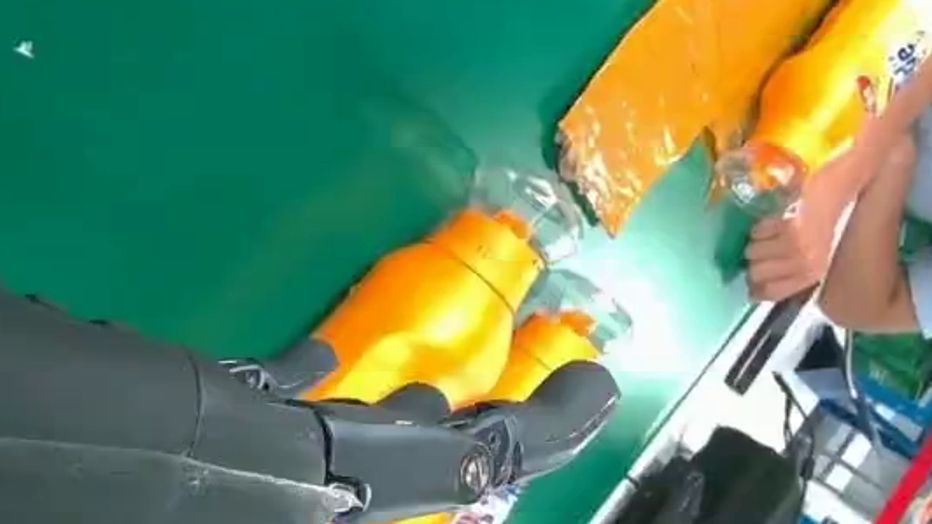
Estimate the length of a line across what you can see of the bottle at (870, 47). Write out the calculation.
Physical size: about 7.3 cm
Endpoints: (831, 14), (908, 78)
Size in the image = sqrt((908 - 831)^2 + (78 - 14)^2) = 100 px
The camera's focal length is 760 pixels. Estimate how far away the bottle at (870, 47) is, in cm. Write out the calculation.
Depth = focal length * physical size / size in the image = 760 * 7.3 / 100 = 55.5 cm
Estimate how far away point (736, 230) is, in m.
0.675
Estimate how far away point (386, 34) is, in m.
0.318
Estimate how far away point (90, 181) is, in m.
0.259
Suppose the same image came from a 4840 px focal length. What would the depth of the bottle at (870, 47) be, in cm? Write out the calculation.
Depth = focal length * physical size / size in the image = 4840 * 7.3 / 100 = 353.3 cm
